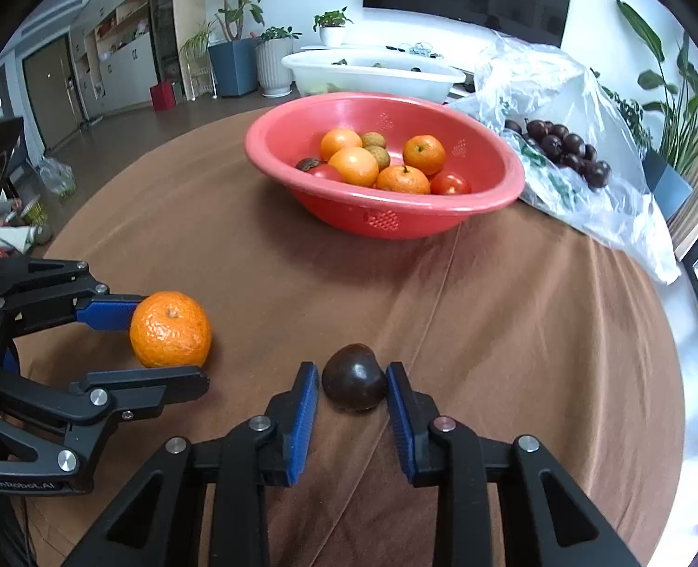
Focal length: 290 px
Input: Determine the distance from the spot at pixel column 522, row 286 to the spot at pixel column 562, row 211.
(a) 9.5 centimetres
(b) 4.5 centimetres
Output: (a)
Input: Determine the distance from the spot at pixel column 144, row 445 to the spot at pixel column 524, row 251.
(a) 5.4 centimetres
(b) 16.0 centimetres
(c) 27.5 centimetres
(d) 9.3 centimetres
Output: (c)
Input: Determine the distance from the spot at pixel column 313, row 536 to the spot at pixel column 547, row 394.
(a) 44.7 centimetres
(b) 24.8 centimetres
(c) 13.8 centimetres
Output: (c)
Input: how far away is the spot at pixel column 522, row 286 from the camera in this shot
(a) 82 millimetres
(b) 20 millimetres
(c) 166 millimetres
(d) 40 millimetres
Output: (c)
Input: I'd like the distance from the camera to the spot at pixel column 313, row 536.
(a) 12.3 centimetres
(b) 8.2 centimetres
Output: (b)
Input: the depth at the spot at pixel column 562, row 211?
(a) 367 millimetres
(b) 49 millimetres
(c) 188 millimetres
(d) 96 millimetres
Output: (c)
